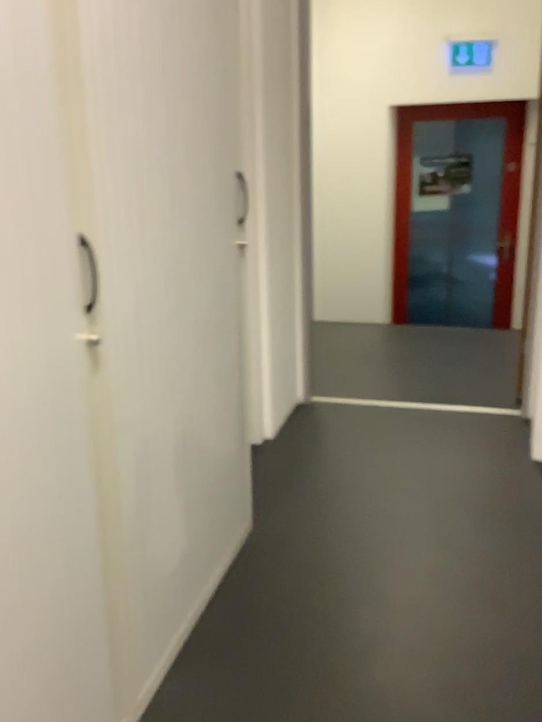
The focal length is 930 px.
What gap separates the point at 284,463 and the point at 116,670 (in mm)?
1567

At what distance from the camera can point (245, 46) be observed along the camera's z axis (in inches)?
129

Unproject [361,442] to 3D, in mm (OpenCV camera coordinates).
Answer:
(363, 326, 3714)

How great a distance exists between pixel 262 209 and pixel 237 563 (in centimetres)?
139

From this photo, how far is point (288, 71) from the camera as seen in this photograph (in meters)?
3.55

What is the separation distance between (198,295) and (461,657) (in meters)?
1.17

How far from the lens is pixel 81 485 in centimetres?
183

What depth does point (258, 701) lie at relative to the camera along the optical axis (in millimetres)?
2199

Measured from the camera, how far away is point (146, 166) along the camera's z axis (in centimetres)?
206

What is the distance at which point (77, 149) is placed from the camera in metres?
1.69

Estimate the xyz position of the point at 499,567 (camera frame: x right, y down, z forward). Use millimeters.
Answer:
(683, 616, 2770)

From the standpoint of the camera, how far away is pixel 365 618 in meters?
2.52

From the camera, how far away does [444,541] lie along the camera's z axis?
293 cm

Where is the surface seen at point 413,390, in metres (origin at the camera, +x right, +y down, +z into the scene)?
(0.65, 0.14, 4.25)

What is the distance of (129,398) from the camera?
6.71 feet

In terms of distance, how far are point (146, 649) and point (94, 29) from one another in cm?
141
